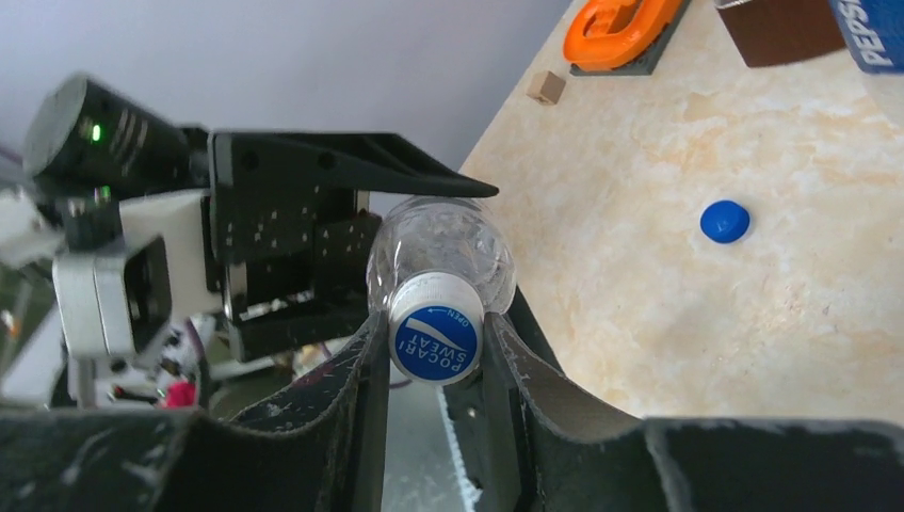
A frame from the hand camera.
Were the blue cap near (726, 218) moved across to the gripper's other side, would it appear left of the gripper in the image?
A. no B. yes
B
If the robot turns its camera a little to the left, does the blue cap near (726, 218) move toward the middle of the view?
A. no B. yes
A
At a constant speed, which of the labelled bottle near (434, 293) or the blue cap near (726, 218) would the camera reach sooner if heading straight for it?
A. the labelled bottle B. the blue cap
A
